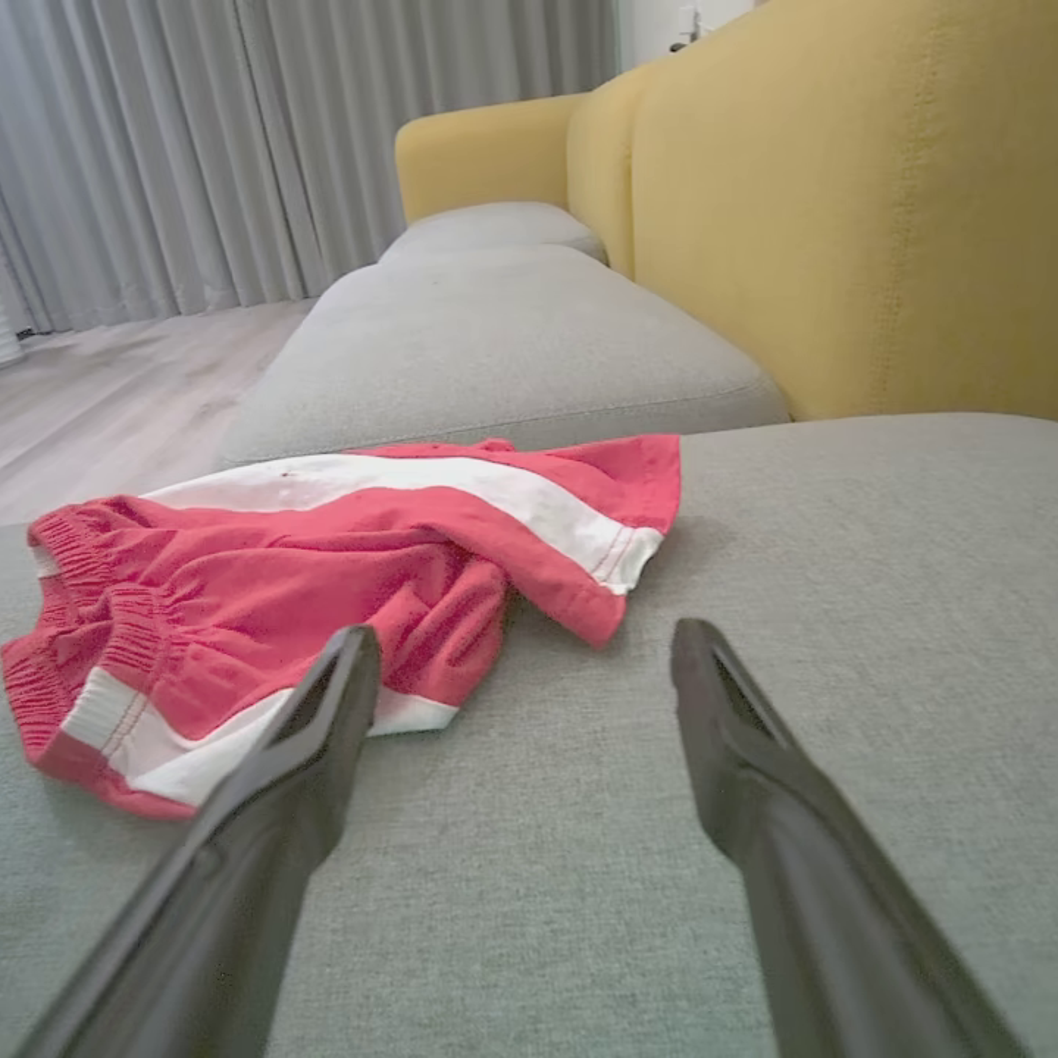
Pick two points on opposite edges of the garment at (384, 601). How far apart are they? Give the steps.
Actual span ~ 25.6 cm
Opposite edges: (6, 688), (661, 539)
Span in pixels = sqrt((661 - 6)**2 + (688 - 539)**2) = 672 px
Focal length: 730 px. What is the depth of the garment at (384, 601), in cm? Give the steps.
Depth = focal length * actual span / span in pixels = 730 * 25.6 / 672 = 27.8 cm
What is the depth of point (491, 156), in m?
2.565
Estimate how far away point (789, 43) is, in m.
0.683
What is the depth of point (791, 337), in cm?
72.1
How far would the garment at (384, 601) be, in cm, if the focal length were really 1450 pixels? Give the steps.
Depth = focal length * actual span / span in pixels = 1450 * 25.6 / 672 = 55.2 cm
